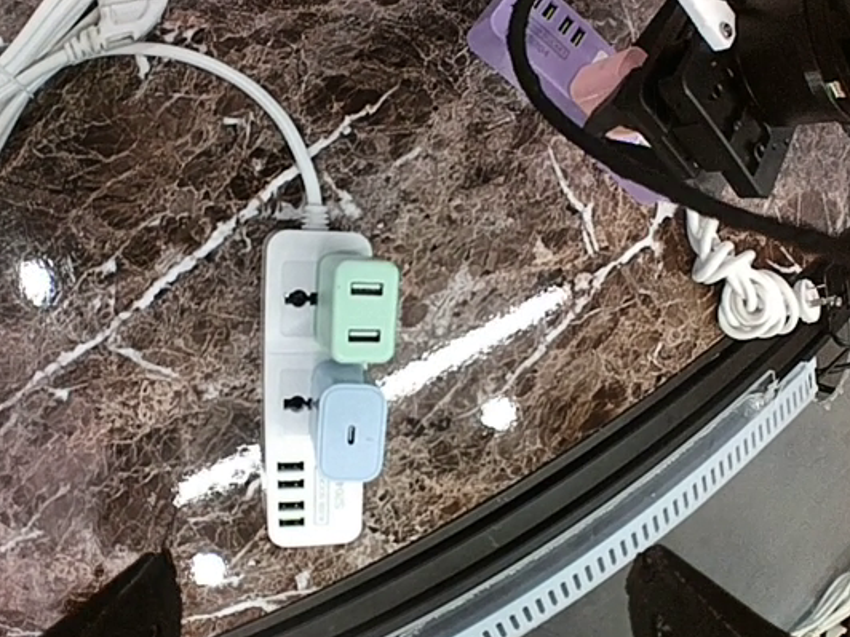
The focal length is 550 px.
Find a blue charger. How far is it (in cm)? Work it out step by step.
Position in the image: (350, 423)
Opposite edges: (314, 420), (386, 422)
Size in the image = √((386 - 314)² + (422 - 420)²) = 72 px
Actual size ≈ 2.9 cm
Depth = focal length × actual size / size in the image = 550 × 2.9 / 72 = 22.2 cm
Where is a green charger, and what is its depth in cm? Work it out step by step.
Position in the image: (357, 288)
Opposite edges: (356, 363), (359, 258)
Size in the image = √((359 - 356)² + (363 - 258)²) = 105 px
Actual size ≈ 4.0 cm
Depth = focal length × actual size / size in the image = 550 × 4.0 / 105 = 21.0 cm
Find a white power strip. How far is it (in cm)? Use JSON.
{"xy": [313, 511], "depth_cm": 25.8}
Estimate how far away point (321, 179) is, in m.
0.27
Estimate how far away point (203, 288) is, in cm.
26.0
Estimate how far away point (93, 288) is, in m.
0.24
